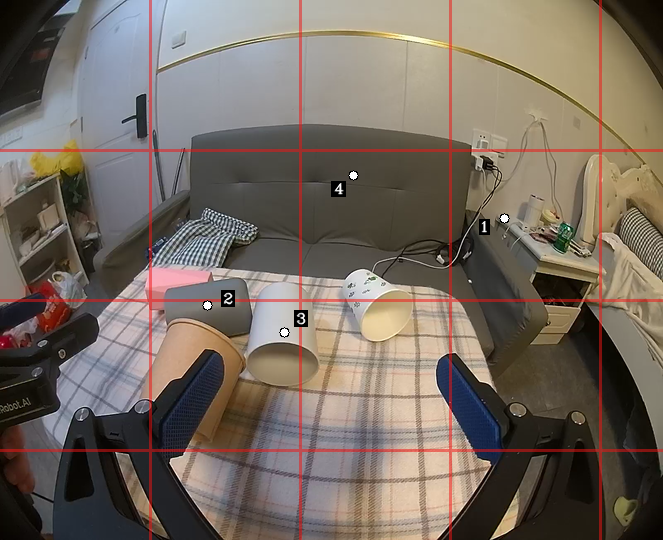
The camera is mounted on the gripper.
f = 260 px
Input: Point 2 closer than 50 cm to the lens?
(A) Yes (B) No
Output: A
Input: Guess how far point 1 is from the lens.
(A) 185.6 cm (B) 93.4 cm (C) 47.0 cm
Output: B
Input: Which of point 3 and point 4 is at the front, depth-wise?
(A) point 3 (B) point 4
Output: A
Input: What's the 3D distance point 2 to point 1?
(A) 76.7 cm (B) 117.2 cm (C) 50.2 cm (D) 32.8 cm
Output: B
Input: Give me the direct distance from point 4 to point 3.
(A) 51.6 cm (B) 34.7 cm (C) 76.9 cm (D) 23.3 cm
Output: C
